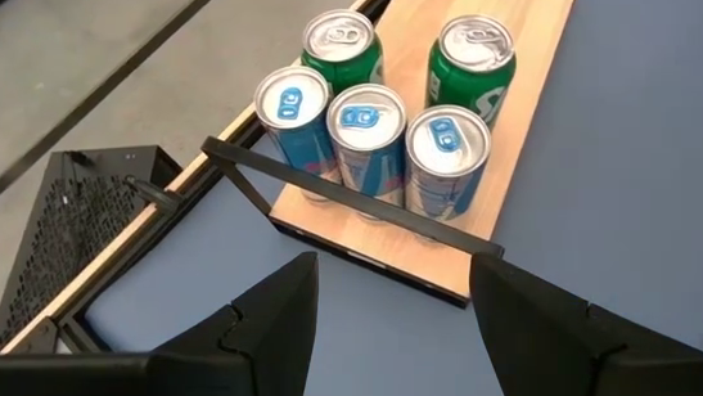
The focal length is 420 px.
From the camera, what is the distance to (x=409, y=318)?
394mm

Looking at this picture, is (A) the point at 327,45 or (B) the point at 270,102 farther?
(A) the point at 327,45

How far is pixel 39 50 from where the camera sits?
183.0 cm

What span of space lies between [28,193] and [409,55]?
5.447 ft

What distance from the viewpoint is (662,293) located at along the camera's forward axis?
371 millimetres

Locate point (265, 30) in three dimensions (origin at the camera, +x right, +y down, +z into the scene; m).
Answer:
(-0.347, -0.676, 1.675)

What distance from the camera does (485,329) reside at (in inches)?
3.77

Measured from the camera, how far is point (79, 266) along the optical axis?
761 millimetres

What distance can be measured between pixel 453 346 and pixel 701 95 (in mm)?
382

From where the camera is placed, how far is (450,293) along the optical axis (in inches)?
14.30

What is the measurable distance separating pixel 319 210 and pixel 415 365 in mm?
168

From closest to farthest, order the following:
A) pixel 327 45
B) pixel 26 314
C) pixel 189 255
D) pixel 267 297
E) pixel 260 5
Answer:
pixel 267 297
pixel 327 45
pixel 189 255
pixel 26 314
pixel 260 5

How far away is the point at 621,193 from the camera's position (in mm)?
412

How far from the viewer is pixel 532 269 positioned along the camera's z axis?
0.396m

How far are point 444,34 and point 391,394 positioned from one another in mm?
305

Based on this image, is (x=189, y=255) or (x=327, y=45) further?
(x=189, y=255)

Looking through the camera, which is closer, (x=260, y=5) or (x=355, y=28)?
(x=355, y=28)

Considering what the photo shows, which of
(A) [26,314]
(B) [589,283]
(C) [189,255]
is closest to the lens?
(B) [589,283]

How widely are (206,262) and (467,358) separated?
27.7 centimetres

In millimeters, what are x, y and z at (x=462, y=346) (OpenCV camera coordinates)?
(101, 136, 378)

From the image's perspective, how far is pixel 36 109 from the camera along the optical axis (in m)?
1.696

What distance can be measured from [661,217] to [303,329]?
1.440ft

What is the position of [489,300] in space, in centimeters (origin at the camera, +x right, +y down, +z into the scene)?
(3.1, 2.3, 9.3)
